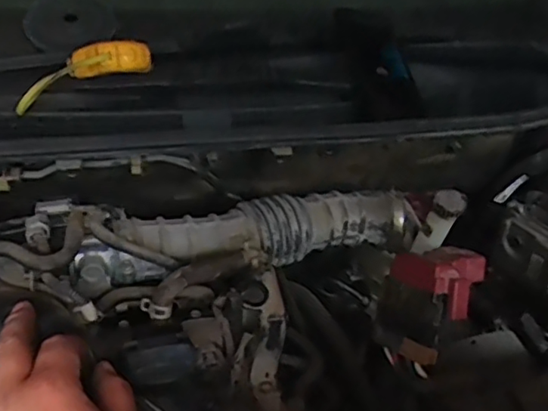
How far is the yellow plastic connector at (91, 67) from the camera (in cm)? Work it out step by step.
Edges: (15, 105), (151, 58)
Actual size ≈ 14.5 cm
Size in pixels = sqrt((151 - 15)^2 + (105 - 58)^2) = 144 px
Focal length ≈ 600 px
Distance from the camera = focal length * actual size / size in pixels = 600 * 14.5 / 144 = 60.4 cm
